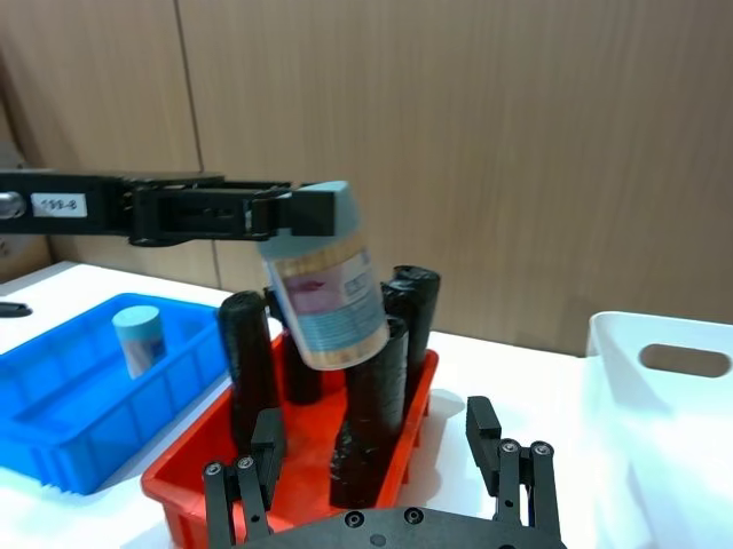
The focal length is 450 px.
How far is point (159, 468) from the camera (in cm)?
32.7
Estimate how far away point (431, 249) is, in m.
0.60
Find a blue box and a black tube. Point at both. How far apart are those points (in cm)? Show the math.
Blue box: pixel (54, 412), depth ≈ 48.8 cm
Black tube: pixel (243, 319), depth ≈ 35.8 cm
Offset across the image ≈ 26.9 cm
Depth offset = 48.8 - 35.8 = 13.0 cm
Distance = √(offset across the image² + depth offset²) = √(26.9² + 13.0²) = 29.9 cm
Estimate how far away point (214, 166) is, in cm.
68.1
